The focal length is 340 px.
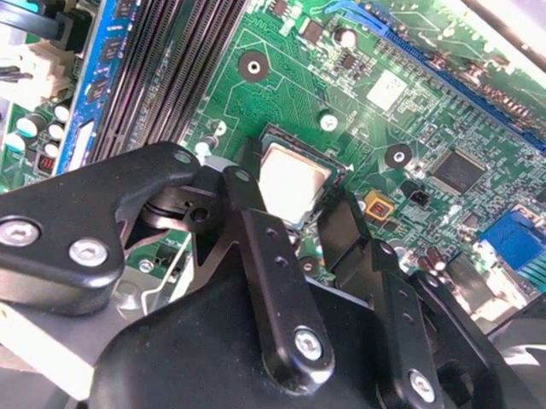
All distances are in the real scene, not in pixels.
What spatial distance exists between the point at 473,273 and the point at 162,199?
15.5 cm

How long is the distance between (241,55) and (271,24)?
16 mm

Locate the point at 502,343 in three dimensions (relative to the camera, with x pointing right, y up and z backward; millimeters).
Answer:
(94, -58, -136)

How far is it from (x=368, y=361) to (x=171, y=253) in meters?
0.12

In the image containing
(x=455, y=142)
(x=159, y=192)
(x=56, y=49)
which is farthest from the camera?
(x=455, y=142)

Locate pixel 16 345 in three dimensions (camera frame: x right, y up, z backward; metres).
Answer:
(-0.047, -0.026, -0.061)

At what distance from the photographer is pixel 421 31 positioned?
0.09 m

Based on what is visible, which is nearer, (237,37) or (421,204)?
(237,37)

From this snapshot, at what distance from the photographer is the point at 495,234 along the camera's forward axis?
0.17 m

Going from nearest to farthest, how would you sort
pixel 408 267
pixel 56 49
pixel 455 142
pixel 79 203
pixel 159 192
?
pixel 79 203, pixel 159 192, pixel 56 49, pixel 455 142, pixel 408 267

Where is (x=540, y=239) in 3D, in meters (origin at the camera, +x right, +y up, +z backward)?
(0.125, -0.017, -0.156)

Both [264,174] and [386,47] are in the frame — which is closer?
[386,47]

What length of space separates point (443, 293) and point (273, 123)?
0.09 metres

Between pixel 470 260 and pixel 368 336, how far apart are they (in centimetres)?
12.5

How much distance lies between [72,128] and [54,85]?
0.02m

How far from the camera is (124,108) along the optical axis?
137 millimetres

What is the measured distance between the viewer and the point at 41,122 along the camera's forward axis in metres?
0.14

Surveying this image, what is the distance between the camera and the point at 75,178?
79 mm

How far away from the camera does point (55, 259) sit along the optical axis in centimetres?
6.1

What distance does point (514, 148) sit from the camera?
15.2cm

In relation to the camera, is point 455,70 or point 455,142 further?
point 455,142

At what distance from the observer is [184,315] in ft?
0.21

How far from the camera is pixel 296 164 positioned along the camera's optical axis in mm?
149
